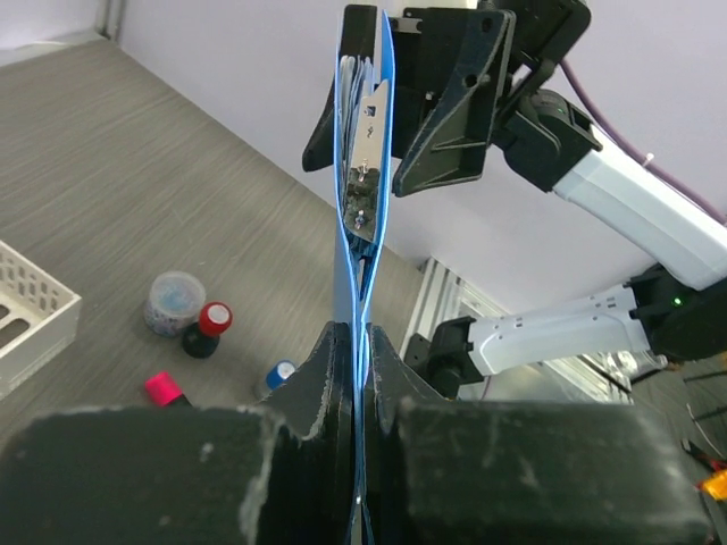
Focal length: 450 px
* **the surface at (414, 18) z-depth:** 30 centimetres
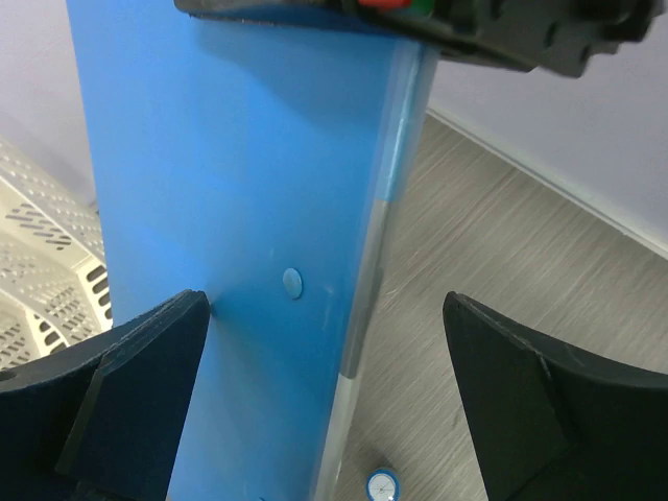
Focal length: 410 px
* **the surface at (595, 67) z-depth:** 42 centimetres
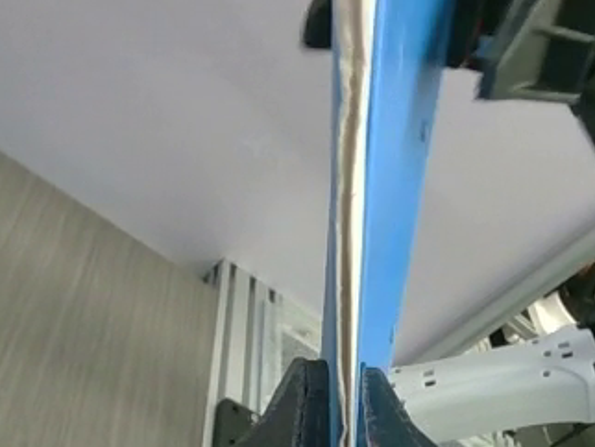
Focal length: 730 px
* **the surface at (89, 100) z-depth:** 74 centimetres
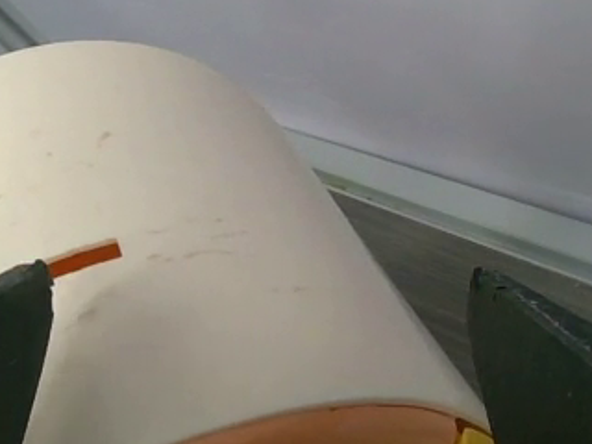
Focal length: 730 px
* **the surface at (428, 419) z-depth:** 17 centimetres
